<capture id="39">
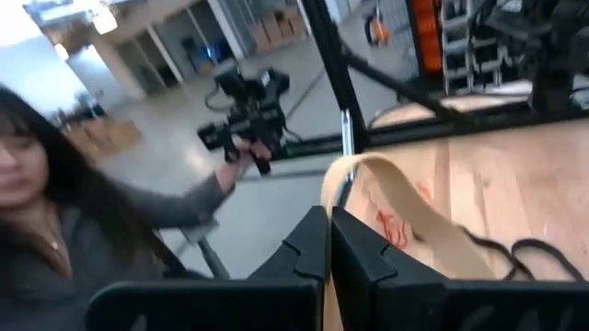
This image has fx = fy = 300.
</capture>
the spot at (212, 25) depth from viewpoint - 5.116 metres.
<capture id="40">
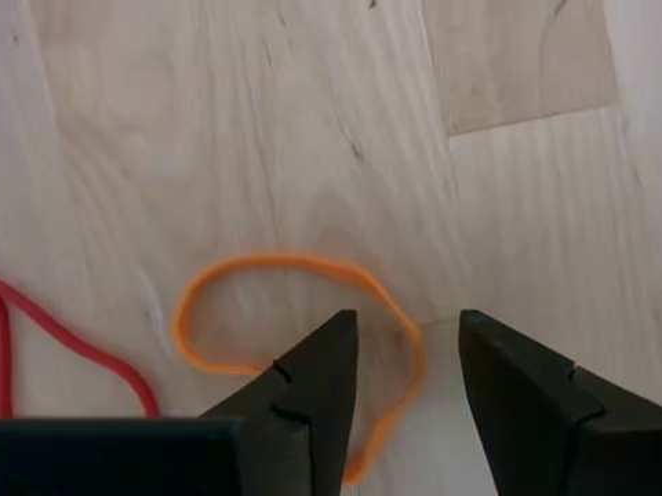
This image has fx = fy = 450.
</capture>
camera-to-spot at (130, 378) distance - 0.114 metres.
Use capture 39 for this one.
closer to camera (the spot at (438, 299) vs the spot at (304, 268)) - The spot at (438, 299).
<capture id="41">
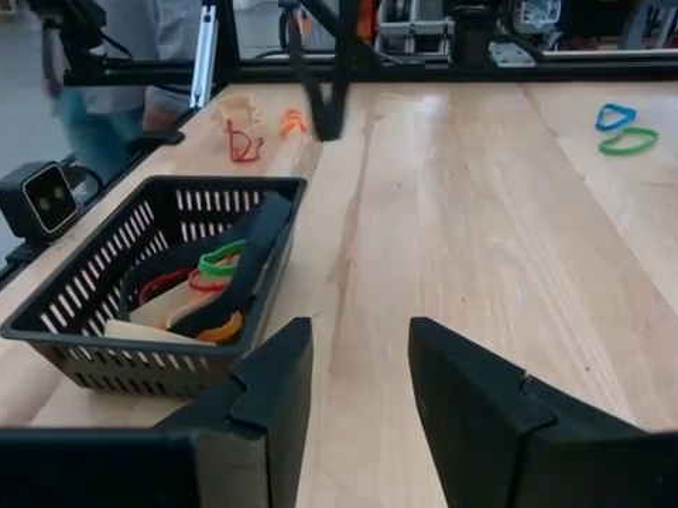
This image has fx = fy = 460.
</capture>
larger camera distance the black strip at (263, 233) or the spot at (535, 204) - The spot at (535, 204).
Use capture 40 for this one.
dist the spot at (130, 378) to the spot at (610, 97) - 0.144 metres.
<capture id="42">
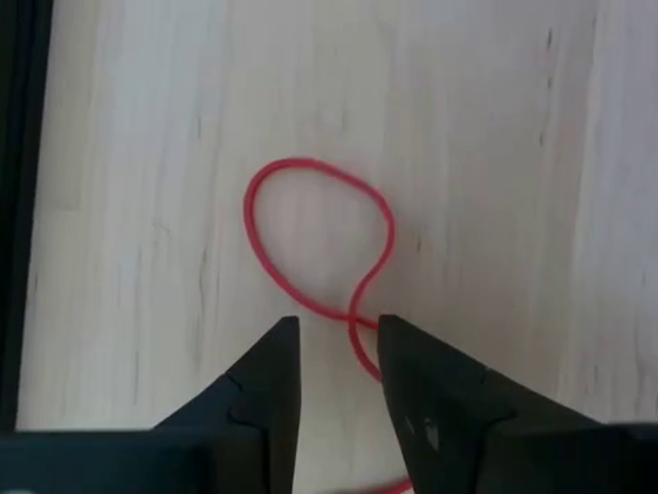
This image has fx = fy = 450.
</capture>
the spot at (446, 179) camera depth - 0.113 metres.
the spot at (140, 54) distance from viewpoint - 0.128 metres.
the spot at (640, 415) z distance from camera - 0.105 metres.
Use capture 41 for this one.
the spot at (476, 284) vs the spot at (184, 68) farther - The spot at (184, 68).
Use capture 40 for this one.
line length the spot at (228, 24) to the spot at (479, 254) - 0.086 metres.
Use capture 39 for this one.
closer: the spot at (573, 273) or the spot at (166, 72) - The spot at (573, 273).
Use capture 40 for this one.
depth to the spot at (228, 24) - 0.113 metres.
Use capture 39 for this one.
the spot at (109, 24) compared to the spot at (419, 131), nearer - The spot at (419, 131).
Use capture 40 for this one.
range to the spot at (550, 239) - 0.114 metres.
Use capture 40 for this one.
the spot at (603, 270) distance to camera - 0.114 metres.
